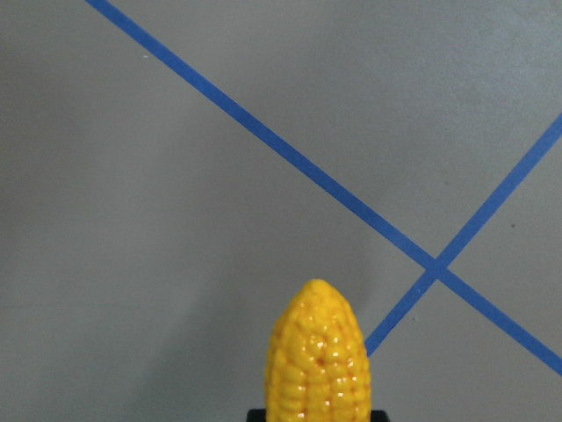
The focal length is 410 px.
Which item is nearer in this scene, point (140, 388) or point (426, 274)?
point (426, 274)

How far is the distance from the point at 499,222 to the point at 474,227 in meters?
0.017

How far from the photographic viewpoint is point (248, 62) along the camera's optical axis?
29.1 cm

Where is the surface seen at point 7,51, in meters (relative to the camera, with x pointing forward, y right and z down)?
(0.307, -0.208, -0.120)

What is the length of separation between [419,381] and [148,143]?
267 mm

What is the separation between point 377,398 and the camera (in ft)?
1.000

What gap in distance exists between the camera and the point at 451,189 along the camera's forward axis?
28.5 centimetres

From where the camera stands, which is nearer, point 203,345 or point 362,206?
point 362,206

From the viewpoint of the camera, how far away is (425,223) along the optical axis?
0.948ft

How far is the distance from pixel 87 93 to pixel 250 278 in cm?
18.5

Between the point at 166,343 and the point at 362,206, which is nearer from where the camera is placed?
the point at 362,206

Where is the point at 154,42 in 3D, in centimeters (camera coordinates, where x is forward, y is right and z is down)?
(29.6, -9.2, -12.2)

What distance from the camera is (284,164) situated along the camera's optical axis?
29.5 cm

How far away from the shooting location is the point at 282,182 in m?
0.296

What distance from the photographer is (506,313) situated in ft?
0.950

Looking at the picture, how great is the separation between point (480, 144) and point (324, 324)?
0.179m

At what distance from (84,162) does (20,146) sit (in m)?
0.054

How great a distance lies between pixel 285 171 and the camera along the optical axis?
0.968ft

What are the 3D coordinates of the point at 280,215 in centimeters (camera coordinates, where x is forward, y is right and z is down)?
(29.8, 0.0, 0.5)

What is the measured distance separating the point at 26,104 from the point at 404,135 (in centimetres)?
28.4

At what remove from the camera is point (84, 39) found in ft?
0.985
